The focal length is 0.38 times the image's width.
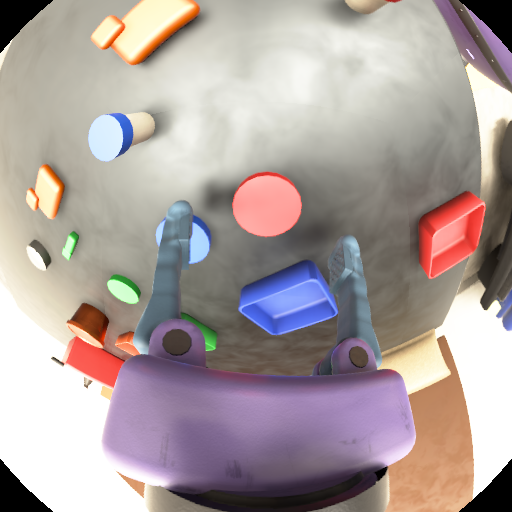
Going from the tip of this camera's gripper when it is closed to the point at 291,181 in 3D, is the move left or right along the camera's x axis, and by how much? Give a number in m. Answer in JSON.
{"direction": "right", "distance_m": 0.020}

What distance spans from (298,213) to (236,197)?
0.159 ft

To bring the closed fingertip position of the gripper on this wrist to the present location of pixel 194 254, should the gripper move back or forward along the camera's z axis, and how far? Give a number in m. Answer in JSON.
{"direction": "forward", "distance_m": 0.042}

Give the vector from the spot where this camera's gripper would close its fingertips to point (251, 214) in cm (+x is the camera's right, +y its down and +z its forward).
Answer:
(-1.1, -1.6, 1.4)

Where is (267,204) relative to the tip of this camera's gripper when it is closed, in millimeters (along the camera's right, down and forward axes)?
(1, -22, 8)

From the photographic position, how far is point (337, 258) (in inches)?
4.83

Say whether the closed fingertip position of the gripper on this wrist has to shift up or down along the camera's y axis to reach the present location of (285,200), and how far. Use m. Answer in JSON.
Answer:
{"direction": "up", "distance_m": 0.025}

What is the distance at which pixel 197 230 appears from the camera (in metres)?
0.159

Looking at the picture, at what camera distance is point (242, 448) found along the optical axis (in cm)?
2.6

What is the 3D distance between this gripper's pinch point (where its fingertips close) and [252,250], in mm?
53

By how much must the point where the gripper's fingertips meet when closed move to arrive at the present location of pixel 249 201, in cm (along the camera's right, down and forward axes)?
(-1.2, -2.4, 0.6)

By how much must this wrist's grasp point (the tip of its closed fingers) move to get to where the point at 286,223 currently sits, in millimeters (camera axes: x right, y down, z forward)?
(17, -10, 18)

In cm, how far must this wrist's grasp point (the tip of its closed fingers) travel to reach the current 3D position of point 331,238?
7.4

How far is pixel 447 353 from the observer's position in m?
0.301

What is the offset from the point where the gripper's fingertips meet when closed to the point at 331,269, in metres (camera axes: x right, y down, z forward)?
(0.045, 0.025, -0.005)

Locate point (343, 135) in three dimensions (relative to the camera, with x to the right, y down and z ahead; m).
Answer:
(0.062, -0.086, 0.112)

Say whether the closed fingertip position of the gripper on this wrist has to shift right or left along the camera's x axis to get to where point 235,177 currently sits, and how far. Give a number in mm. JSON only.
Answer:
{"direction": "left", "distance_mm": 23}

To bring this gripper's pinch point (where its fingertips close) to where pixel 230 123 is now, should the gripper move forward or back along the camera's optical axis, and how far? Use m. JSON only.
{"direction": "back", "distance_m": 0.023}

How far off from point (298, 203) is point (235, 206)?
4.7cm

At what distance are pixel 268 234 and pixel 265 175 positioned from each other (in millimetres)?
50
